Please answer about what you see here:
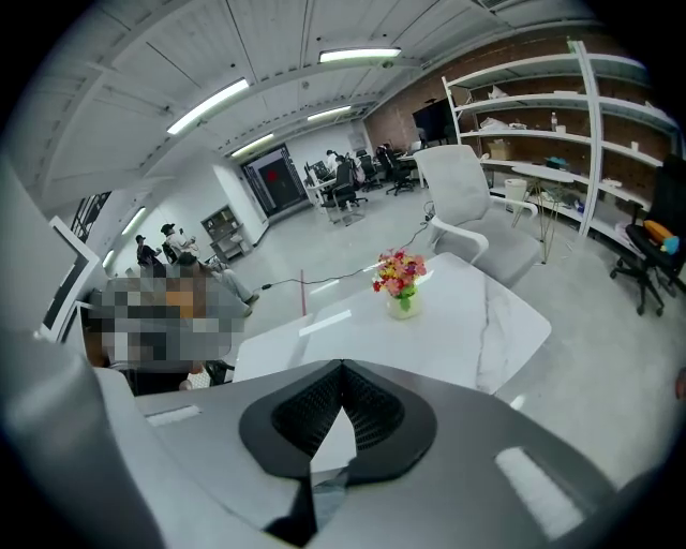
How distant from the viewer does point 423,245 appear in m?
1.468

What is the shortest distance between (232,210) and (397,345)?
14.325ft

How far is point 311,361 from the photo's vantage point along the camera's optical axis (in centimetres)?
45.6

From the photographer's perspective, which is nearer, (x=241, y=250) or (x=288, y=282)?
(x=288, y=282)

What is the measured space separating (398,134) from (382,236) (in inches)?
158.69

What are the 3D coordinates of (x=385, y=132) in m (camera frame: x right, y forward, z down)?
(1.287, 3.884, -4.528)

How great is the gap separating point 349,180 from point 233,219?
2948 millimetres

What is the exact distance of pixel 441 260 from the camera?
603 millimetres

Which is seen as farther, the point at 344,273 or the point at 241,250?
the point at 241,250

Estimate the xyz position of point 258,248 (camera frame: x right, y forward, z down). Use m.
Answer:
(-2.030, 3.584, -0.746)

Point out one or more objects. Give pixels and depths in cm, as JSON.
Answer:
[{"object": "flowers", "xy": [401, 280], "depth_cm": 36.9}, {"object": "table", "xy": [449, 322], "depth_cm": 40.3}]

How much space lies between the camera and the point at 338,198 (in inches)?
93.47

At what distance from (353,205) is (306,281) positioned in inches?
103.78

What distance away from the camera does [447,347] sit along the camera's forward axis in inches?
13.88

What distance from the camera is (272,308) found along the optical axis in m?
1.503

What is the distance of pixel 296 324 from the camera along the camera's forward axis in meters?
0.603

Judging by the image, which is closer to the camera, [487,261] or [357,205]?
[487,261]

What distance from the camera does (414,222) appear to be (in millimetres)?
1917
